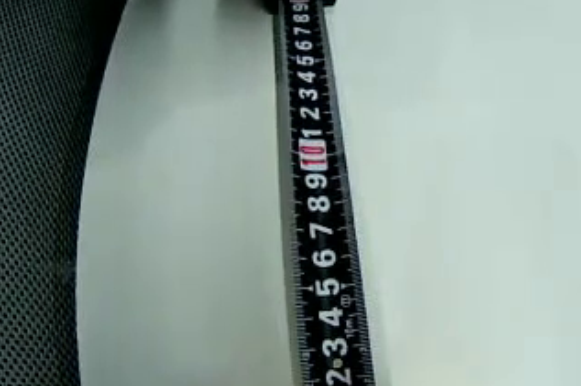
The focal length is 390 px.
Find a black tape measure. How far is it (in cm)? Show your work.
Pixel: (328, 328)
Edges: (285, 226), (353, 220)
Size in pixels = sqrt((353 - 285)^2 + (226 - 220)^2) = 68 px
Physical size ≈ 2.3 cm
Depth = focal length * physical size / size in pixels = 390 * 2.3 / 68 = 13.2 cm
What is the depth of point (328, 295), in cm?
12.7
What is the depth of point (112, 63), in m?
0.18
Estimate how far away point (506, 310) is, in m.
0.13
